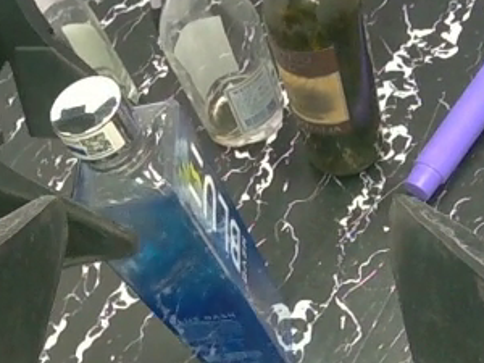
To close the gap between the silver cap at 92,120 and the wine bottle at 315,2 by moving only the wine bottle at 315,2, which way should the arm slide it in the image, left or right?
left

With +z pointing forward from the camera, does the silver cap at 92,120 have the lesser z coordinate compared with the wine bottle at 315,2?
yes

From the camera's view, which side of the wine bottle at 315,2 should I push, right or left, to slide it away from the silver cap at 92,120?
left

A graduated filter darkens the photo progressively toward its top edge. Which of the wine bottle at 315,2 or the blue square bottle at 196,270 gets darkened more?
the wine bottle

